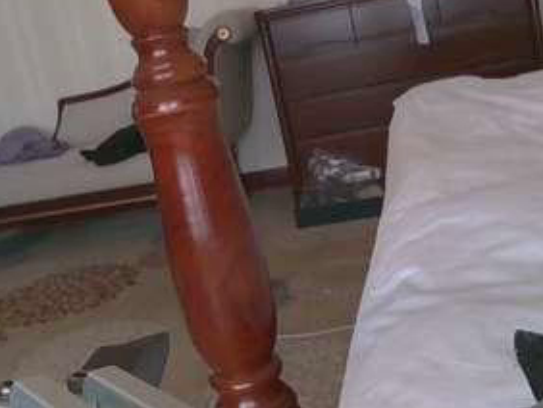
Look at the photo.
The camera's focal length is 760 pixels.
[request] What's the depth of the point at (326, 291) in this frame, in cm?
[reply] around 241.3 cm
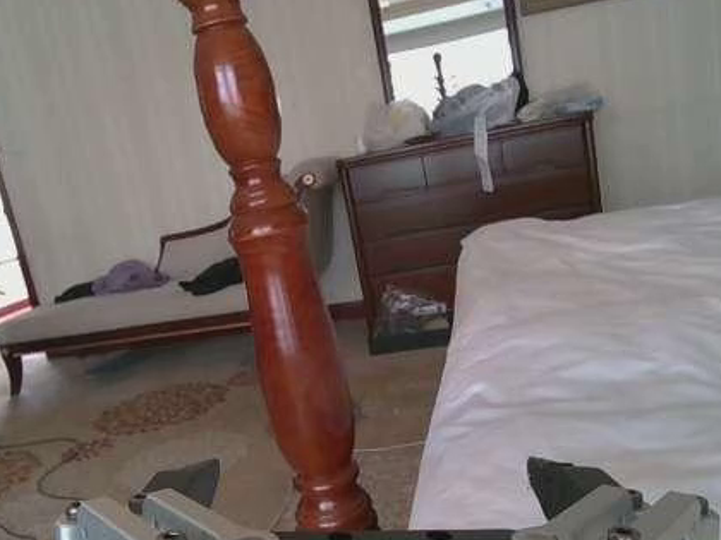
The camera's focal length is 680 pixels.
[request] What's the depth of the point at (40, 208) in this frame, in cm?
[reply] around 406.0 cm
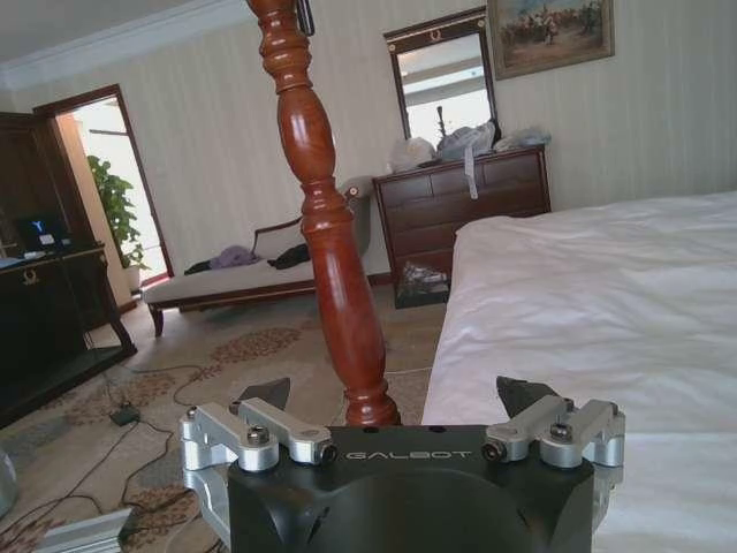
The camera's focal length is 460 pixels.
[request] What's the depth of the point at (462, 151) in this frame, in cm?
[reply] around 310.3 cm
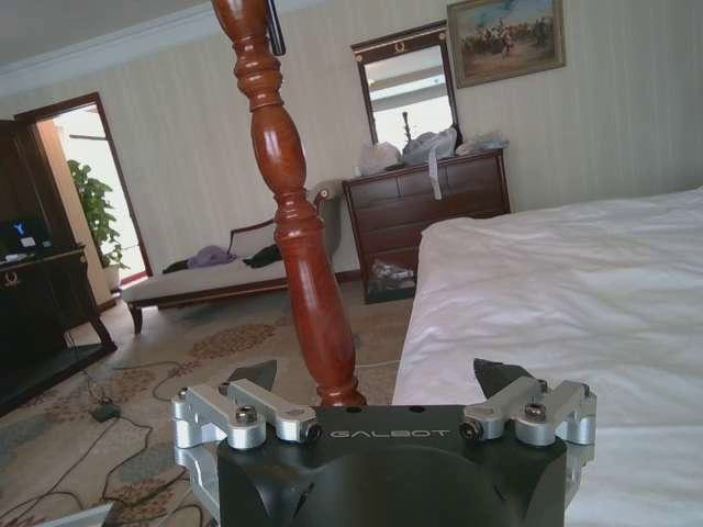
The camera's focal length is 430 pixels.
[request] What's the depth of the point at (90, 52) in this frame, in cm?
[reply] around 381.4 cm
